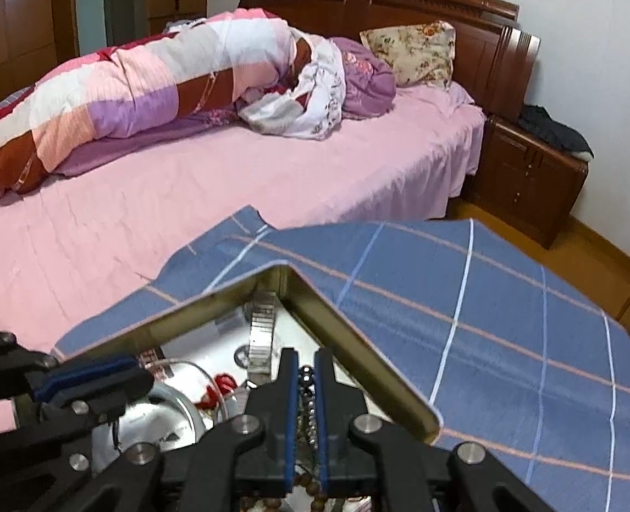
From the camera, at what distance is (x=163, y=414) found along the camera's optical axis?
0.567 feet

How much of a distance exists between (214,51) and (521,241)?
1.47 metres

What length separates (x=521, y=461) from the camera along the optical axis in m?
0.17

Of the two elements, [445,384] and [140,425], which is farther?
[445,384]

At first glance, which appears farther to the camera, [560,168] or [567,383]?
[560,168]

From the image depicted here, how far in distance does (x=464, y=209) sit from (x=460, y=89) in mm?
582

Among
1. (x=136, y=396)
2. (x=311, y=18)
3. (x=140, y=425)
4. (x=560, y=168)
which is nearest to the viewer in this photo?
(x=136, y=396)

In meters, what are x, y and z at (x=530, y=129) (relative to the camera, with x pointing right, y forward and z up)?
(1.016, 1.270, 0.604)

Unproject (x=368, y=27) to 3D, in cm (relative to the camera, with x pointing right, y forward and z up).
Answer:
(30.5, 152.7, 125.1)

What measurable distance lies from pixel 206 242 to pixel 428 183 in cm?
73.3

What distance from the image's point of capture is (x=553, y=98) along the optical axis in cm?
130.4

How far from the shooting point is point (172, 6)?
2.09 meters

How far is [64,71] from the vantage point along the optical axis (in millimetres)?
603

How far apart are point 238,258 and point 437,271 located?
0.564 feet

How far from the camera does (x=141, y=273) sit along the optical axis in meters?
0.45

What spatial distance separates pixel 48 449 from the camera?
0.241ft

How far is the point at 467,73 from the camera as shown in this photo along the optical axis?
135.2 cm

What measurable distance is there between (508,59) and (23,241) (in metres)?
1.87

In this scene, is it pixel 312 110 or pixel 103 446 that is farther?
pixel 312 110

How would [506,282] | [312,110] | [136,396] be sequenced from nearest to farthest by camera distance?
1. [136,396]
2. [506,282]
3. [312,110]

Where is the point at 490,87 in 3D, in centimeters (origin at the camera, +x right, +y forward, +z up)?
(84.3, 131.6, 81.3)

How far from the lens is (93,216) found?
21.20 inches

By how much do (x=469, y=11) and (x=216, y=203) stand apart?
1635 mm
